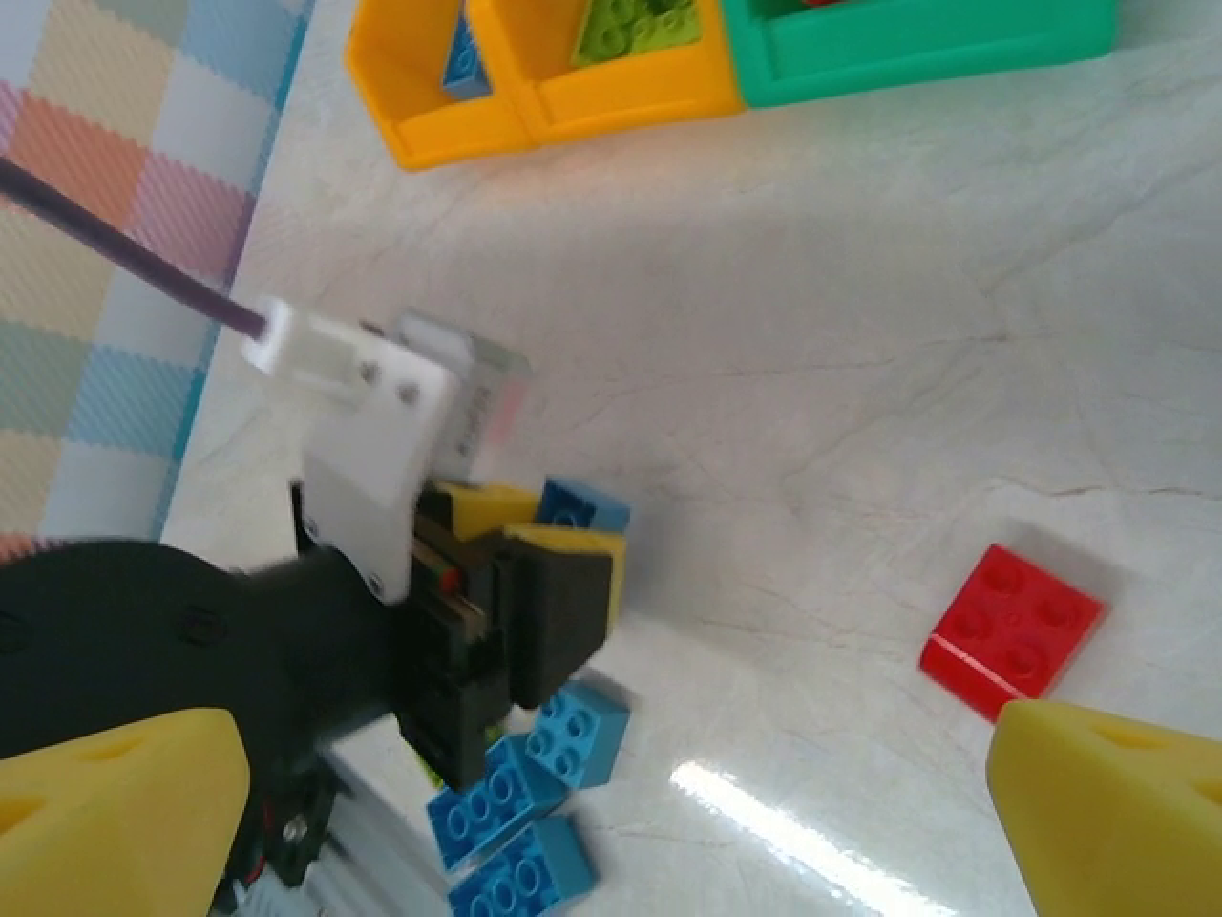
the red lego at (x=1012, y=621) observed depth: 20.8 cm.
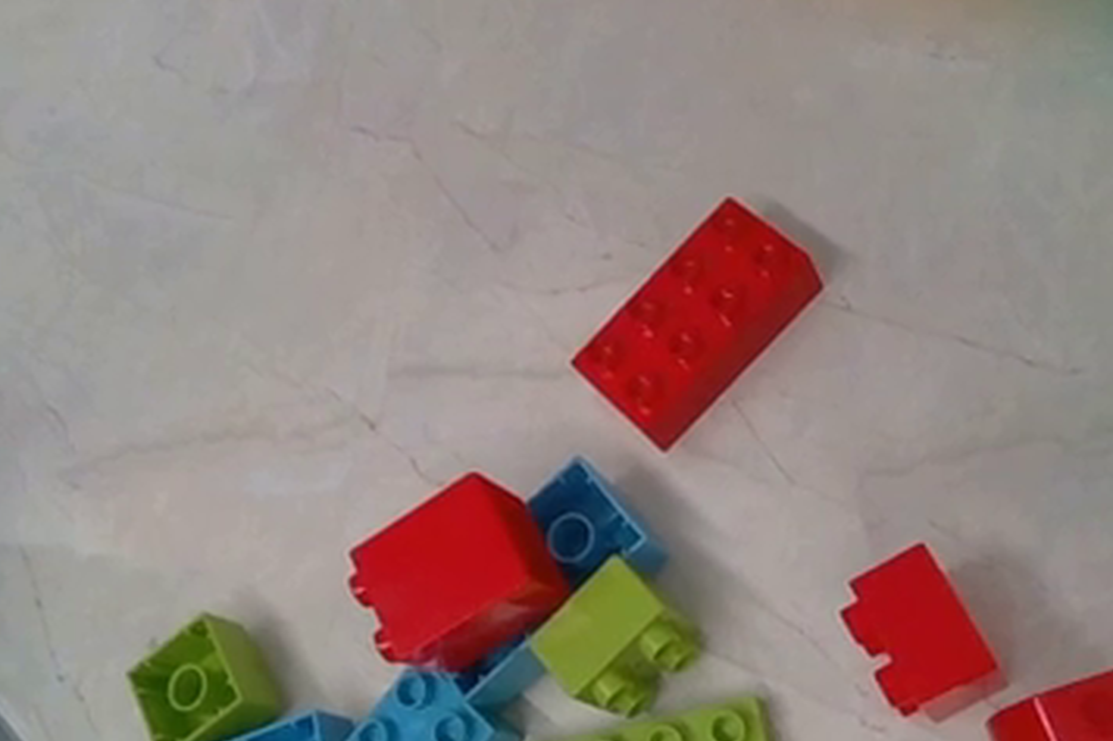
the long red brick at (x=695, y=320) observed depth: 32.9 cm.
